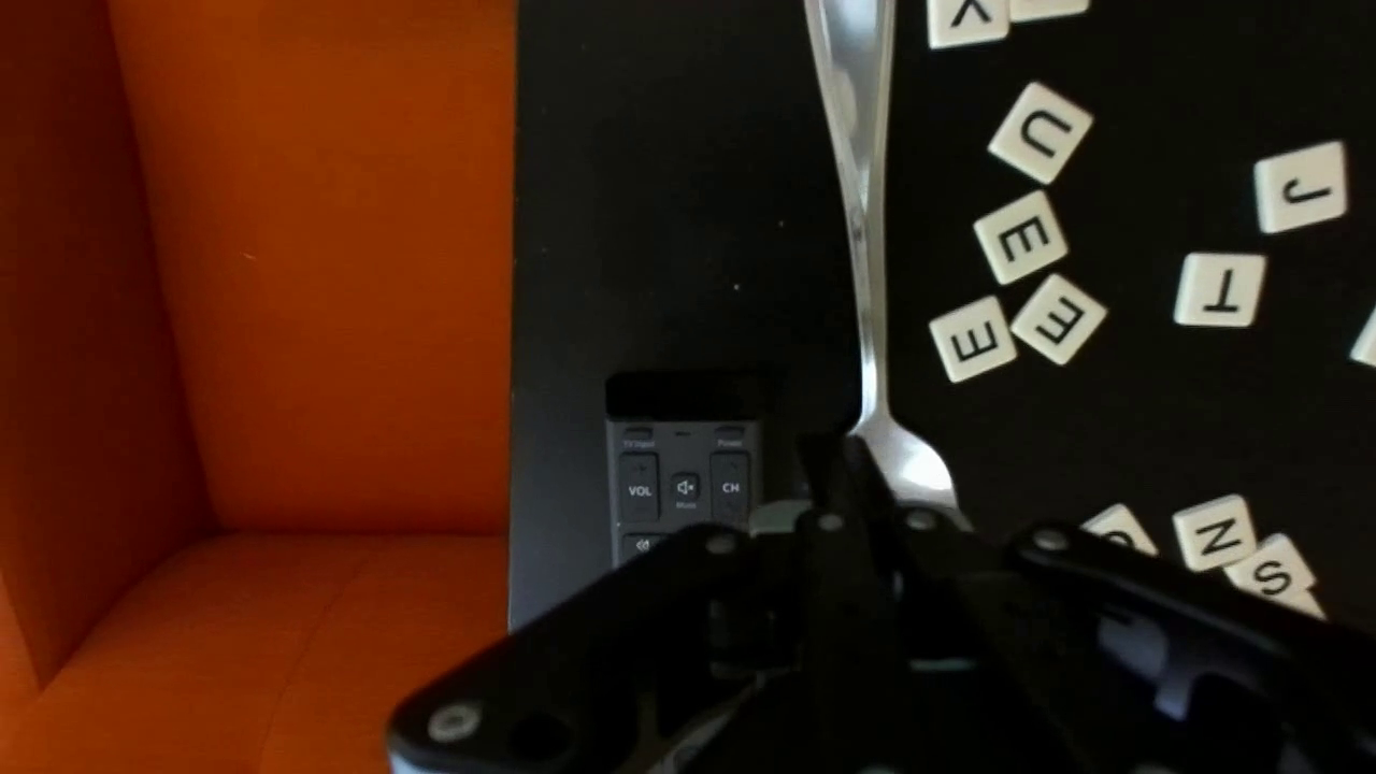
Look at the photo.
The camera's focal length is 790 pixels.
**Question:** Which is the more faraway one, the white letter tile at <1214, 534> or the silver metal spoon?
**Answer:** The white letter tile

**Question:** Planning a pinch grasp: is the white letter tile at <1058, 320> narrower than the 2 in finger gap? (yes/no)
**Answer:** Yes

